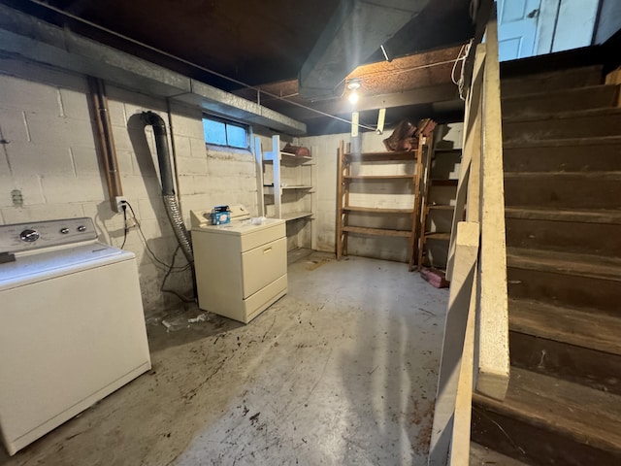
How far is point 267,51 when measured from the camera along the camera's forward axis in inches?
74.9

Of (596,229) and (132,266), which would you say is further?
(132,266)

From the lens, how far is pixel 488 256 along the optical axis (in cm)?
61

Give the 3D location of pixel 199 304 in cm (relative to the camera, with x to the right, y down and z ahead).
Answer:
(-108, 70, 240)

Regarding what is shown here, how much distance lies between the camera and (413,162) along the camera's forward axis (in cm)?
357

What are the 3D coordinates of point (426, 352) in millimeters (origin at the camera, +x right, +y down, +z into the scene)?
(869, 898, 1844)

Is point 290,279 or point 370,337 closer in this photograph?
point 370,337

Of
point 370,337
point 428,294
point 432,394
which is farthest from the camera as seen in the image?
point 428,294

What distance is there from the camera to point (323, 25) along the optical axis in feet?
5.27

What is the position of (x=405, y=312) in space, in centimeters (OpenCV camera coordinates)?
(93, 78, 242)

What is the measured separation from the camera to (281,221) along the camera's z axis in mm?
2502

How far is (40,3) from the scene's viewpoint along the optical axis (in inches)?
45.4

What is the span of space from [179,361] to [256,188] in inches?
86.0

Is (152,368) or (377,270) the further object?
(377,270)

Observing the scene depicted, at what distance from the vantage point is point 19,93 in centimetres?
148

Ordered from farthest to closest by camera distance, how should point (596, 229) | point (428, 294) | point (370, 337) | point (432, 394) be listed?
1. point (428, 294)
2. point (370, 337)
3. point (432, 394)
4. point (596, 229)

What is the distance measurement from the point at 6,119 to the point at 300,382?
93.4 inches

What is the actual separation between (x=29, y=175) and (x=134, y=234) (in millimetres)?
709

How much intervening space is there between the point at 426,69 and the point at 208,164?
236 centimetres

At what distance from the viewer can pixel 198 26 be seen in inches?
62.8

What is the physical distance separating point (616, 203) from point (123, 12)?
277 centimetres

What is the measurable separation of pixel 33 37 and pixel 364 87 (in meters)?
2.57

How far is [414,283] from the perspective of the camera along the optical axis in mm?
3062
